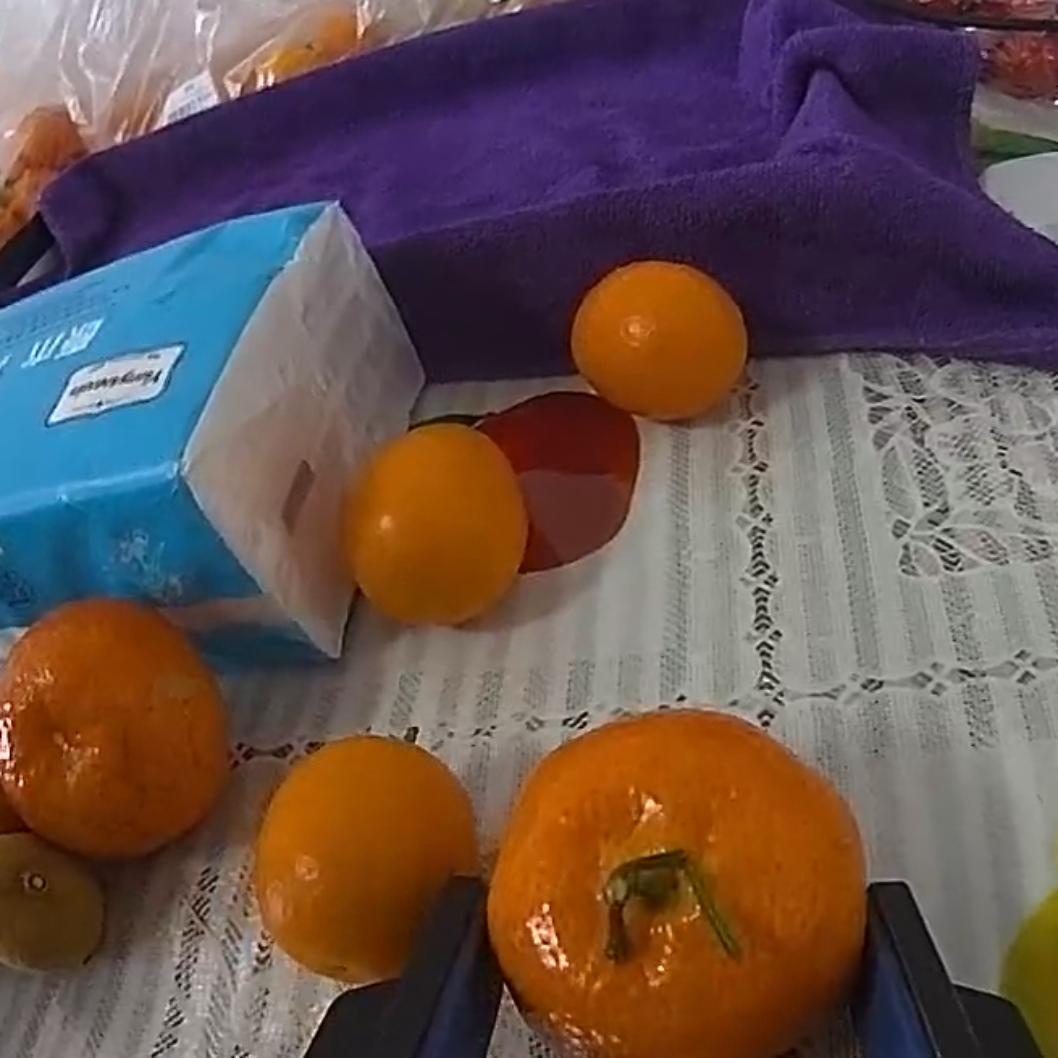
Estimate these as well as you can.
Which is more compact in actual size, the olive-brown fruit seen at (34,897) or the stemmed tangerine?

The olive-brown fruit.

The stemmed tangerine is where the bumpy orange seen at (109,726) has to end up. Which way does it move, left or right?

Right.

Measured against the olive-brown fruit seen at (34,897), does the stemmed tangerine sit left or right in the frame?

Right.

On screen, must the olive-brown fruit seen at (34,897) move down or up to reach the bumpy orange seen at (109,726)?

Up.

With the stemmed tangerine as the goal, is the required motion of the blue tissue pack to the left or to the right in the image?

Right.

